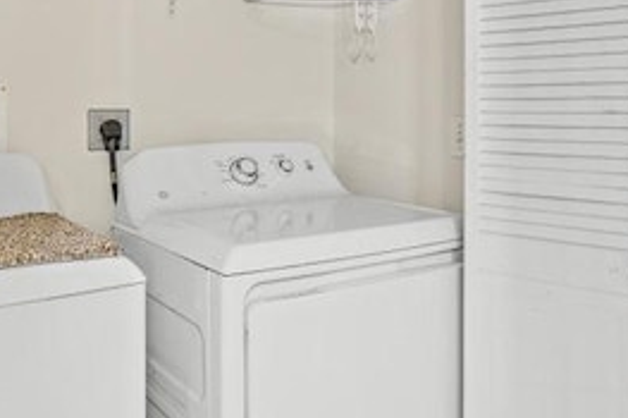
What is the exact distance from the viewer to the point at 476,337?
1567 millimetres

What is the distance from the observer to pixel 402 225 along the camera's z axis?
5.02 ft

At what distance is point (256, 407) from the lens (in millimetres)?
1352

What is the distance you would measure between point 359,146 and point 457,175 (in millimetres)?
422

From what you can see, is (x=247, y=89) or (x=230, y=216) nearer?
(x=230, y=216)

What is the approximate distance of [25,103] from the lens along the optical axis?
1.78 m

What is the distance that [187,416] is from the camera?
145 cm

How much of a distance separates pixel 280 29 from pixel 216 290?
3.66 ft

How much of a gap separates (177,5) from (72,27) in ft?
1.01

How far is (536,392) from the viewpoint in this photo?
1.48 metres

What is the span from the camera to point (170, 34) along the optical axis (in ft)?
6.50

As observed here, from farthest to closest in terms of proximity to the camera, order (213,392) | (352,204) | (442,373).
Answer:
1. (352,204)
2. (442,373)
3. (213,392)

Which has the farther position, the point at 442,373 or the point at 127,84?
the point at 127,84

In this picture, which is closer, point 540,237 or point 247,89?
point 540,237

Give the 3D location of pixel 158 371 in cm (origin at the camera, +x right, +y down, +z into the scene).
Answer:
(-33, 34, 156)

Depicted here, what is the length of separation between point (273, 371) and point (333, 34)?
1.27 m

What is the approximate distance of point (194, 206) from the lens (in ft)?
5.96

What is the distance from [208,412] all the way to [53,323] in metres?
0.34

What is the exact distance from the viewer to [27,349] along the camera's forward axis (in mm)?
1175

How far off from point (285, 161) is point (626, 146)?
1020 millimetres

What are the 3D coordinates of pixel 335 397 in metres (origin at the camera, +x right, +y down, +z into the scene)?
(0.04, 0.36, 1.45)

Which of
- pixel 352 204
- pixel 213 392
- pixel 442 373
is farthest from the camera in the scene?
pixel 352 204

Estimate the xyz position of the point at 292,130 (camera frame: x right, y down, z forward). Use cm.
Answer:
(-7, -26, 224)
